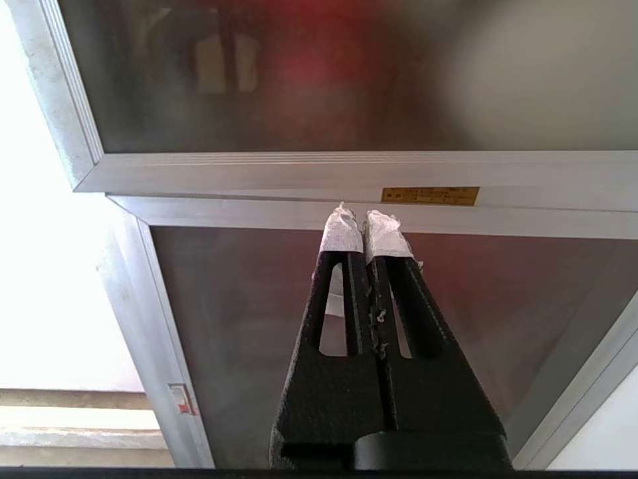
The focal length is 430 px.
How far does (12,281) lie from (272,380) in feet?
1.742

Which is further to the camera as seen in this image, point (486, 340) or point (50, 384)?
point (50, 384)

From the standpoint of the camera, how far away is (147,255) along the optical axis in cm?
43.6

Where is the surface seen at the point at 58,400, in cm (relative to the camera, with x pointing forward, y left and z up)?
(99.5, 60.8, -37.4)

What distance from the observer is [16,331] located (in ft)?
2.812

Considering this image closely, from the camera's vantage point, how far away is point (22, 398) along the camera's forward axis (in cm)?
99.6

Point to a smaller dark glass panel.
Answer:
(230, 319)

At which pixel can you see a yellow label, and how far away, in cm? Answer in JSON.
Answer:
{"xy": [430, 195], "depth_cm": 38.4}

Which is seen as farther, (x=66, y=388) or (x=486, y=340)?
(x=66, y=388)

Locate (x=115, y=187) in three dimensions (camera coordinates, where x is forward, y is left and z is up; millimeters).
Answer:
(387, 183, 47)

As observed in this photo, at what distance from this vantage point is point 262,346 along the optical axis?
531 millimetres

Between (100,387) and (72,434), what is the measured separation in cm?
18.2

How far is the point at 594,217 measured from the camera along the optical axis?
39.8cm

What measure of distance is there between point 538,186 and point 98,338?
0.846 m

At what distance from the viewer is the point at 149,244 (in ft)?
1.402

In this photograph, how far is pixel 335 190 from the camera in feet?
1.255

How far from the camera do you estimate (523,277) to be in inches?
17.88

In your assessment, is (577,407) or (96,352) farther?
(96,352)

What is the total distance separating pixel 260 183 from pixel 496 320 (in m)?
0.323
